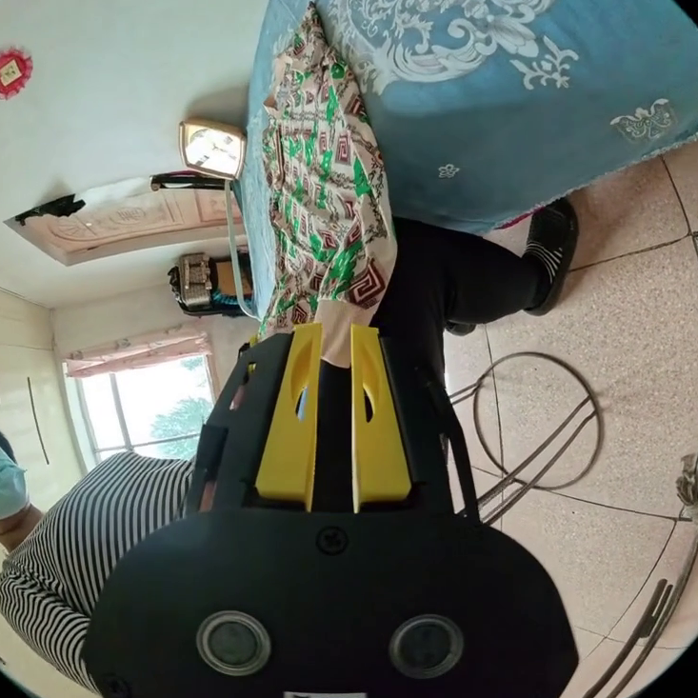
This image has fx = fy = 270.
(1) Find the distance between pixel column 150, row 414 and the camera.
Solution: about 307.6 cm
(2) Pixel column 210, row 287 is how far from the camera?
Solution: about 240.9 cm
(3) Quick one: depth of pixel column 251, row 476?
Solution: about 6.1 cm
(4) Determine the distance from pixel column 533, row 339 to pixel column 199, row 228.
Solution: about 266.7 cm
